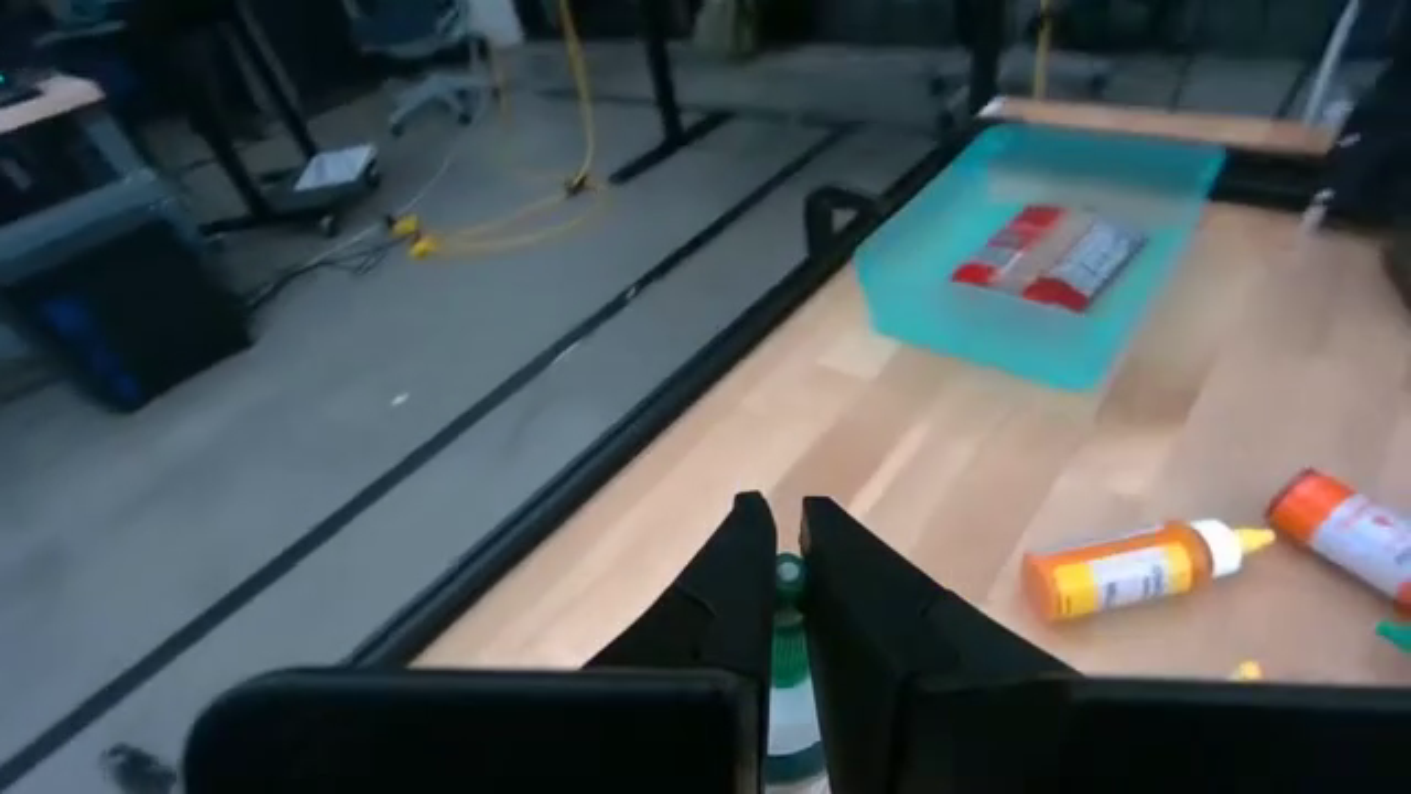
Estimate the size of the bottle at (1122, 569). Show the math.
Physical size ~ 12.4 cm
Opposite edges: (1025, 591), (1273, 536)
Size in the image = sqrt((1273 - 1025)**2 + (591 - 536)**2) = 254 px
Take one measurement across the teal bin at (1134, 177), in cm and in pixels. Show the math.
Physical size ~ 19.2 cm
Opposite edges: (910, 201), (1167, 275)
Size in the image = sqrt((1167 - 910)**2 + (275 - 201)**2) = 267 px
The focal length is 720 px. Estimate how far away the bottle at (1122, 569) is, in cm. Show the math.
Distance = focal length * physical size / size in the image = 720 * 12.4 / 254 = 35.1 cm
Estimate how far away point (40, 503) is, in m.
1.963
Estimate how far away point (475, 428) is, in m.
1.903
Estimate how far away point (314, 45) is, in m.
3.962
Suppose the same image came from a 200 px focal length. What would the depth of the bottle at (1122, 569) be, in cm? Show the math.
Distance = focal length * physical size / size in the image = 200 * 12.4 / 254 = 9.8 cm
